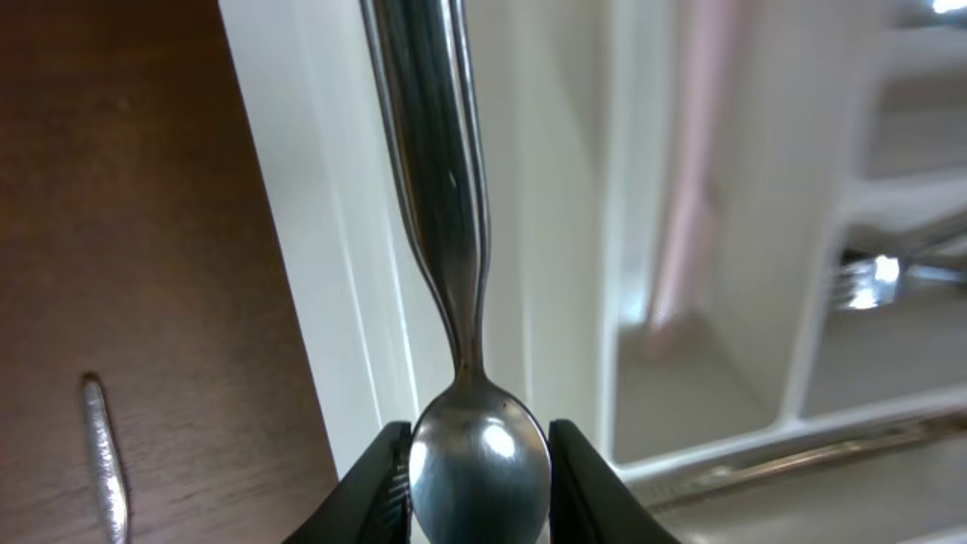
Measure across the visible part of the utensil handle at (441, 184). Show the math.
Real span ≈ 1.6 cm
Edge pixels: (398, 190), (483, 179)
Span in the image = sqrt((483 - 398)^2 + (190 - 179)^2) = 86 px
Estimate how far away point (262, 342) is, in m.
0.186
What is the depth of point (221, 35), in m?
0.147
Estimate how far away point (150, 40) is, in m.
0.144
